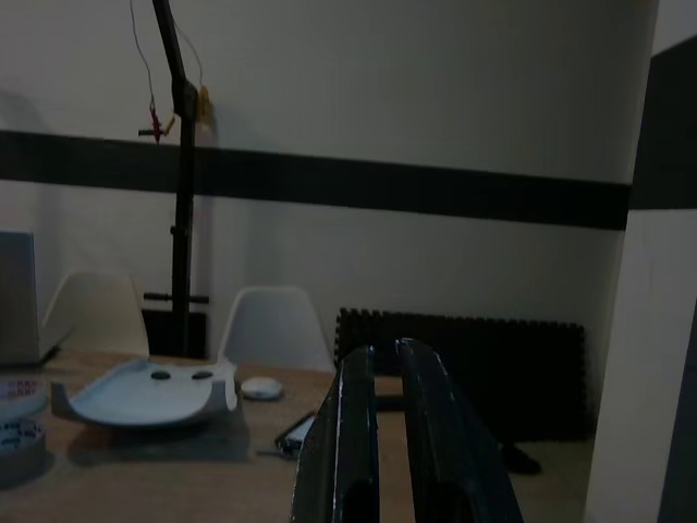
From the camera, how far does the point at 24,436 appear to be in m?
0.502

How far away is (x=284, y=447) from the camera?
0.535 metres

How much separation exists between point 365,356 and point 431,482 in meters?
0.037

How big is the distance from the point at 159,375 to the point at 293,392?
22.5 centimetres

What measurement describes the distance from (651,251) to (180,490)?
704 mm

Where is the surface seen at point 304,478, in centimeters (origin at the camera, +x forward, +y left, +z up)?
(7.0, 0.7, -3.6)

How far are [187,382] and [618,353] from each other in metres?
0.698

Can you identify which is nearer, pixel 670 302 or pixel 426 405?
pixel 426 405

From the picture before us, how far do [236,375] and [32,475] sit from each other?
0.329 metres

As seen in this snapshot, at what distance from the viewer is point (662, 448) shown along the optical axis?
0.596m

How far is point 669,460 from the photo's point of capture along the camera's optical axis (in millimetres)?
587

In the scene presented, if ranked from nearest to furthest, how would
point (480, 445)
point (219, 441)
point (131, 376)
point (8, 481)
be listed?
point (480, 445), point (8, 481), point (219, 441), point (131, 376)

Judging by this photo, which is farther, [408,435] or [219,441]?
[219,441]

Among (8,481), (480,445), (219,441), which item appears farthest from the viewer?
(219,441)

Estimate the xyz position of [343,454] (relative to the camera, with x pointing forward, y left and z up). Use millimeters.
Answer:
(69, 1, -31)

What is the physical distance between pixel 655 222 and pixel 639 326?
0.515 feet

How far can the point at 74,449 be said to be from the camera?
0.505 m

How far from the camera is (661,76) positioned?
0.639m

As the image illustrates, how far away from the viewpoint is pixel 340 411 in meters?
0.079

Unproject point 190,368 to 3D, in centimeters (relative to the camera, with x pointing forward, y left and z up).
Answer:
(75.2, 27.7, -19.3)

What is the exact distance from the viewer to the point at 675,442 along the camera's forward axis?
0.585 m

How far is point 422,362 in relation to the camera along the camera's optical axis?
3.61 inches

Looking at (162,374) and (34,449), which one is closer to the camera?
(34,449)
